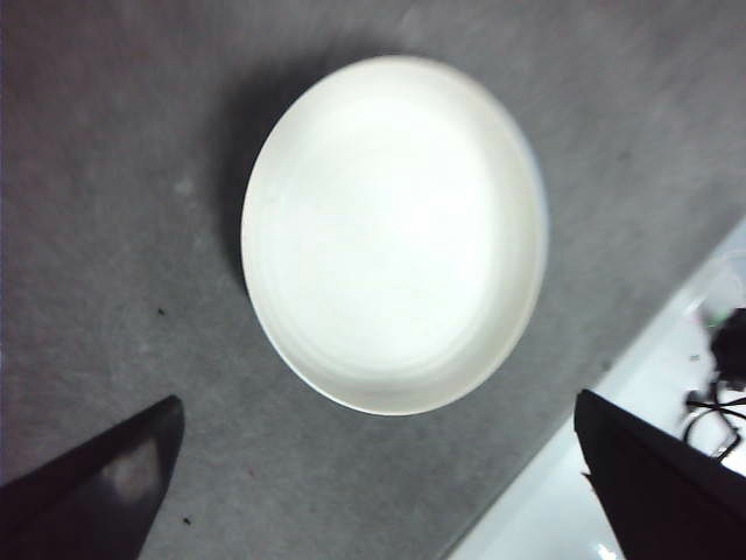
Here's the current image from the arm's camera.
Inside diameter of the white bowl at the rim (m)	0.196
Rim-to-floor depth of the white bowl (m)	0.021
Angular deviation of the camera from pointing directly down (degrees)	22
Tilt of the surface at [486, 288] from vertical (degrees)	70
